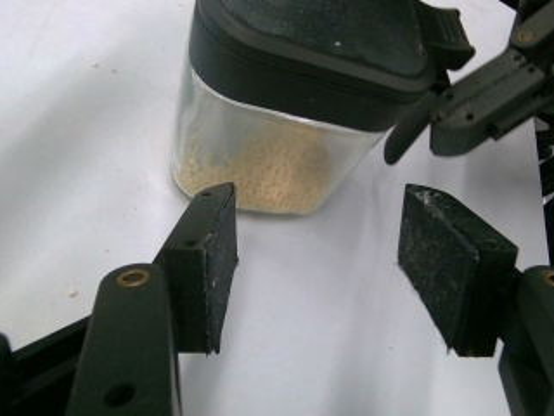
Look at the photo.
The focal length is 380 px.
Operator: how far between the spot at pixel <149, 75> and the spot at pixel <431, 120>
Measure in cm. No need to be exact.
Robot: Roughly 14 cm.
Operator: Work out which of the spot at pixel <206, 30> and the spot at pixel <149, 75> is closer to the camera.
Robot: I'd say the spot at pixel <206, 30>.
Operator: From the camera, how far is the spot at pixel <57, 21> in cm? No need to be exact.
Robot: The camera is 19 cm from the spot at pixel <57, 21>.
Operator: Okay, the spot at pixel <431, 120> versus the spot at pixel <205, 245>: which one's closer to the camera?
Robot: The spot at pixel <205, 245> is closer to the camera.
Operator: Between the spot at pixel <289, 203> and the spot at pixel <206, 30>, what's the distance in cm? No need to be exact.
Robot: roughly 8 cm
